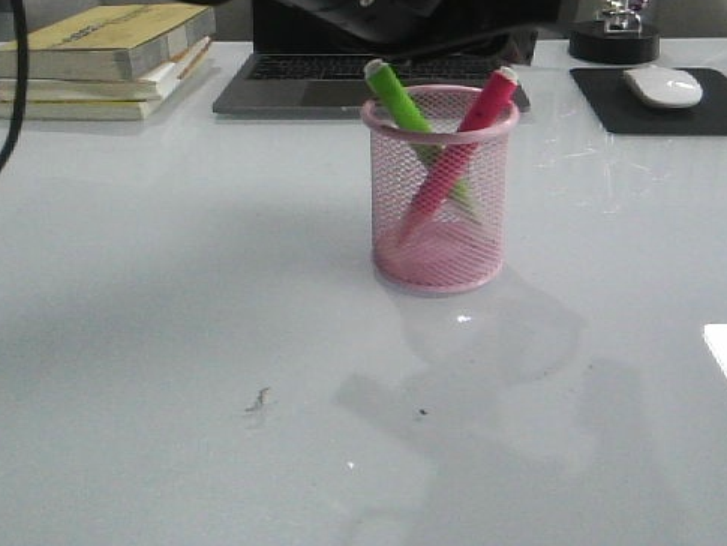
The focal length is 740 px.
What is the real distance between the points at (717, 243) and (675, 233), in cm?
2.8
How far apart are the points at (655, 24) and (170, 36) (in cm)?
69.8
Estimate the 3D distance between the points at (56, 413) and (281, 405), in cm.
10.3
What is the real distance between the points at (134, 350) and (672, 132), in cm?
48.4
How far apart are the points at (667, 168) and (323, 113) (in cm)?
31.1
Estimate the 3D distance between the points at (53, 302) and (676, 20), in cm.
92.2
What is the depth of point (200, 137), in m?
0.668
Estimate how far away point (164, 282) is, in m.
0.440
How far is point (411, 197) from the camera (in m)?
0.401
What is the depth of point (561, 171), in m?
0.591
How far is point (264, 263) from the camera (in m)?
0.461
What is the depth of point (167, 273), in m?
0.453
